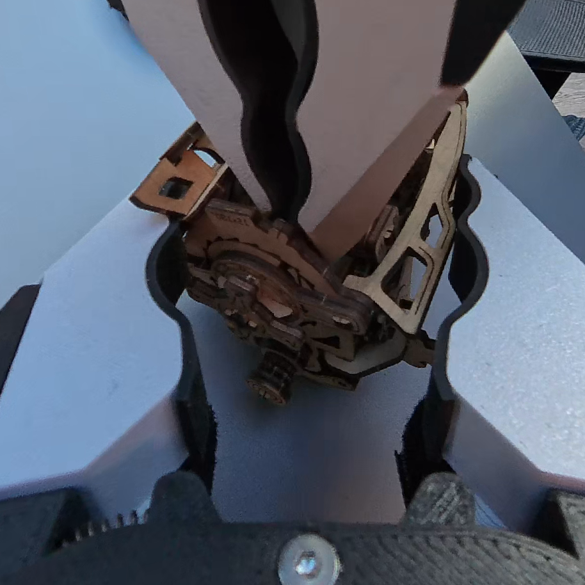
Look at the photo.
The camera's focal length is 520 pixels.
Find the distance between point <297, 418> and the camera. Report lengths in mm. Digits only.
164
Which of these two is further from the camera: point <87, 573>, point <460, 359>?
point <460, 359>
Tell me which of point <106, 478> and point <104, 20> is more distant from the lens.
point <104, 20>
Which would the camera see as farther away: point <182, 219> or point <173, 438>?
point <182, 219>
How far is point <173, 438> to point <182, 219> (mm)? Digits only.
47
Measure the straight-line distance from point <87, 573> to point <104, 20>. Report lengths in mm. Digits only.
217
Between point <106, 478> and point <297, 418>, how far is it (mm)? Digits only.
98
